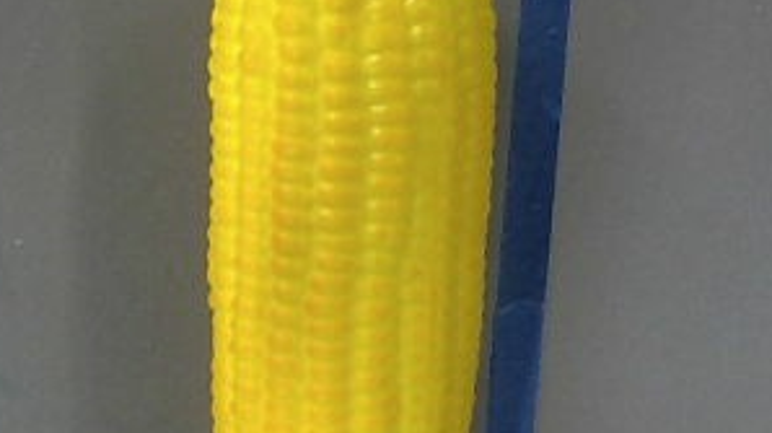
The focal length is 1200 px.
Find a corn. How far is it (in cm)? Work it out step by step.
Location: (351, 27)
Endpoints: (213, 316), (479, 319)
Apparent span = sqrt((479 - 213)^2 + (319 - 316)^2) = 266 px
Physical span: about 4.6 cm
Distance from the camera = focal length * physical span / apparent span = 1200 * 4.6 / 266 = 20.8 cm
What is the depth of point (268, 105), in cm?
19.9
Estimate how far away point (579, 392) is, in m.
0.247
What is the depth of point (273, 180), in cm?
20.0
